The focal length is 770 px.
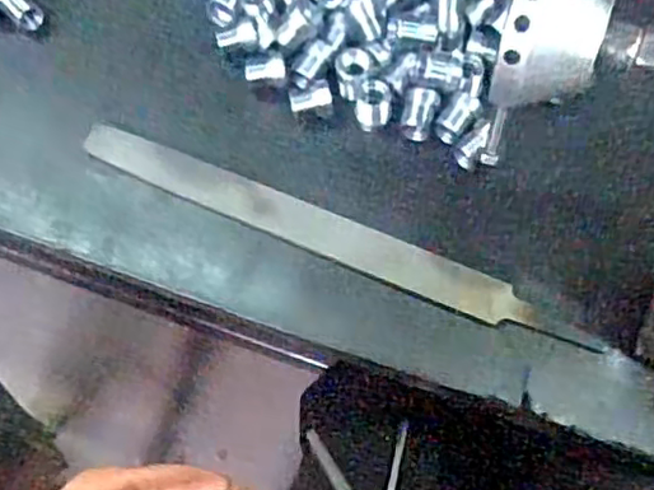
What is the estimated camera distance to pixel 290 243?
0.424m

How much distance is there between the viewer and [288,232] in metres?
0.426

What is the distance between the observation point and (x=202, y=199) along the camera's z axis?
0.439 meters

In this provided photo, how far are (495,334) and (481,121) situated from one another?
4.64 inches

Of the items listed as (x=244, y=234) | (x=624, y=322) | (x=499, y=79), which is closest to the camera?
(x=499, y=79)

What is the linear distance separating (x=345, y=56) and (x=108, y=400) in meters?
0.698

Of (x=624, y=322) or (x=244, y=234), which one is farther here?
(x=244, y=234)

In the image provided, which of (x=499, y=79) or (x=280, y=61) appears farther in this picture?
(x=280, y=61)

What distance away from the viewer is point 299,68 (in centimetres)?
45.0

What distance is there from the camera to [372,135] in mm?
443

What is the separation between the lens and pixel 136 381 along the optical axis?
997mm

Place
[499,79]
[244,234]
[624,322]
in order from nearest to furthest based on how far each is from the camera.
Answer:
[499,79]
[624,322]
[244,234]

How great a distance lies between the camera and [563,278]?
0.393 meters

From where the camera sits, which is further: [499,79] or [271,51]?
[271,51]

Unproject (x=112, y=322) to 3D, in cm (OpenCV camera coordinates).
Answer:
(-27.6, 10.3, 99.9)

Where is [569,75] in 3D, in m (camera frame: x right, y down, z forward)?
(0.080, -0.054, 0.260)

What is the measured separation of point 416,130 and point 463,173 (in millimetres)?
36

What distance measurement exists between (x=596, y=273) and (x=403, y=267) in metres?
0.098

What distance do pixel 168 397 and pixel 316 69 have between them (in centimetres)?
65.2

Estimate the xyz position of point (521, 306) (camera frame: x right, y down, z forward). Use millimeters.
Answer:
(101, 32, 394)

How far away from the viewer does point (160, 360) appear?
99.6 centimetres

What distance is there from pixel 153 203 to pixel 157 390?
0.600 meters

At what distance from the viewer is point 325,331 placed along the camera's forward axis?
16.23 inches
